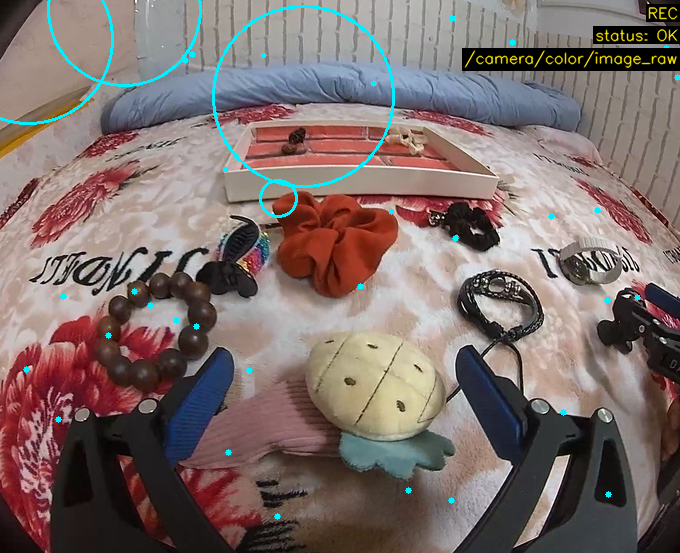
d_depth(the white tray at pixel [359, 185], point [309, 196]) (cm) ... 6.5
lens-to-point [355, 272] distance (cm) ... 17.0
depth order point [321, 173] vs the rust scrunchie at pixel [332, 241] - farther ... point [321, 173]
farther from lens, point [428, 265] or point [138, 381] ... point [428, 265]
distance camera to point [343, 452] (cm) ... 7.7
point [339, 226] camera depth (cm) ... 18.0
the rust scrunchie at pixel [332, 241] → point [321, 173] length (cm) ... 11.8
